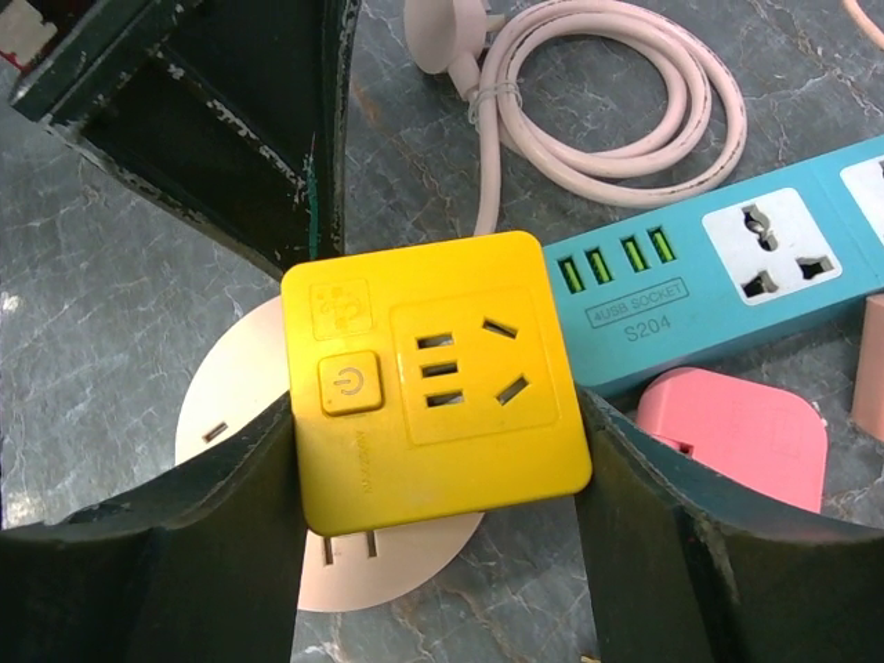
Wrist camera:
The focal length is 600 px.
Q: Would moving the gripper leftward in the image take it from the teal power strip toward the yellow cube plug?
A: Yes
Q: Hooking the teal power strip and towing it leftward across the picture would take it which way, away from the centre or toward the centre?
A: Toward the centre
Q: To move the view from the yellow cube plug over to the pink adapter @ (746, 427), should the camera pan right or left?
A: Right
Q: A robot ignoring depth compares the image sizes of the yellow cube plug and the pink adapter. Would it underestimate or overestimate the true size of the yellow cube plug relative to the pink adapter?
A: Overestimate
Q: Relative to the yellow cube plug, does the pink adapter belong to the foreground or the background of the shot?
A: The background
